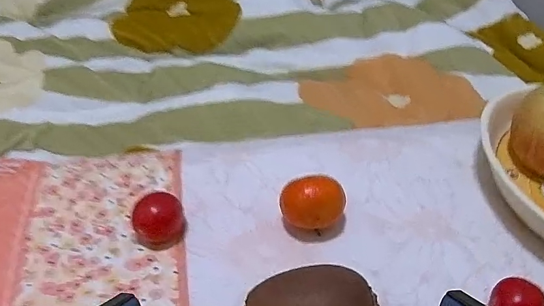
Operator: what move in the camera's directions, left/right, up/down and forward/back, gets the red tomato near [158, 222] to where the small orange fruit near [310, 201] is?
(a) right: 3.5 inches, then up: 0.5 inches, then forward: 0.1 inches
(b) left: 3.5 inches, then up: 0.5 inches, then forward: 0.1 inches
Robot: a
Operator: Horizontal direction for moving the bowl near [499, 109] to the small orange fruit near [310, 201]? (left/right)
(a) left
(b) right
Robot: a
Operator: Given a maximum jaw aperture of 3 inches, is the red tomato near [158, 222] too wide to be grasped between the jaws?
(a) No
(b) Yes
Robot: a
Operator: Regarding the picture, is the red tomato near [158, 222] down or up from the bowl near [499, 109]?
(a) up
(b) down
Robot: b
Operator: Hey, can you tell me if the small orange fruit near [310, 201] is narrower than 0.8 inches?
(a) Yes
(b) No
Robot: b
